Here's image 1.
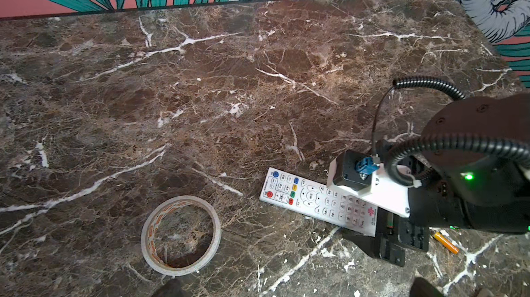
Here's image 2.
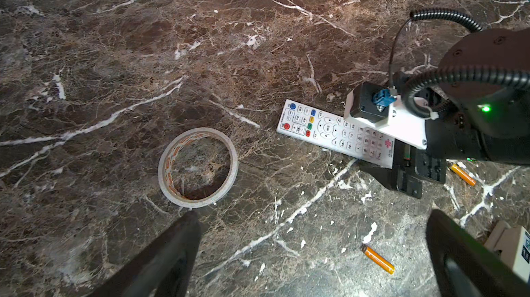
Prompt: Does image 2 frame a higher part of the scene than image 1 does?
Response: No

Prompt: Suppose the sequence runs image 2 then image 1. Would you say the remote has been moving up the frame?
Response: No

